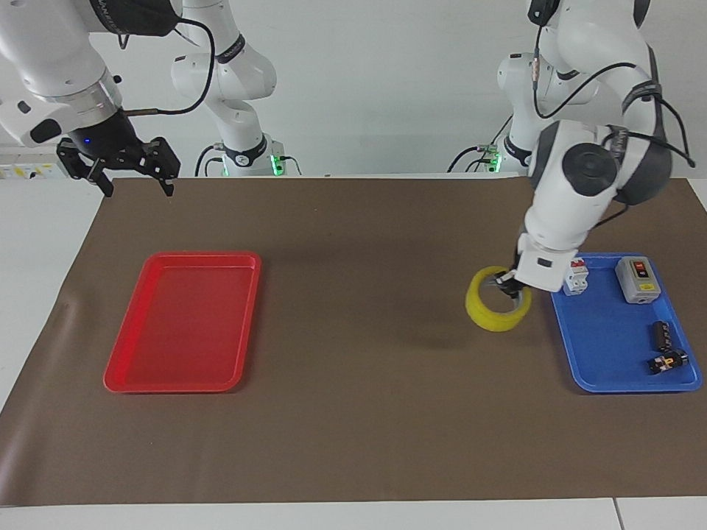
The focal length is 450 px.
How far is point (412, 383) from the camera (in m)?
0.91
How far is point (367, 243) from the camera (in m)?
1.11
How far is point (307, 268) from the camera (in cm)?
107.0
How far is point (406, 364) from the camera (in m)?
0.93
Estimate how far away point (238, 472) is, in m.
0.81
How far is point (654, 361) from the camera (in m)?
0.93
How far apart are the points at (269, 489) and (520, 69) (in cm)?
108.1
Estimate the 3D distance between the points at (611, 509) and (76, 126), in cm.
98.7
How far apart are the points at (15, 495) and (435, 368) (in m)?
0.77
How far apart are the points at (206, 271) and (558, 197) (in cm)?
80.7
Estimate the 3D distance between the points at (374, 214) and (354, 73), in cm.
76.3
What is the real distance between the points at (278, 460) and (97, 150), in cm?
58.3
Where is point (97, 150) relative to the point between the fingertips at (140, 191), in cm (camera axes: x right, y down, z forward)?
1.5, -3.2, -12.7
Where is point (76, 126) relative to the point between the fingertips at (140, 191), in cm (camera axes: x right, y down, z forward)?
2.2, -4.9, -17.6
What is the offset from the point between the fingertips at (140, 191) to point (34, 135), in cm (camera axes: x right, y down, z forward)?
-1.0, -3.2, -19.9
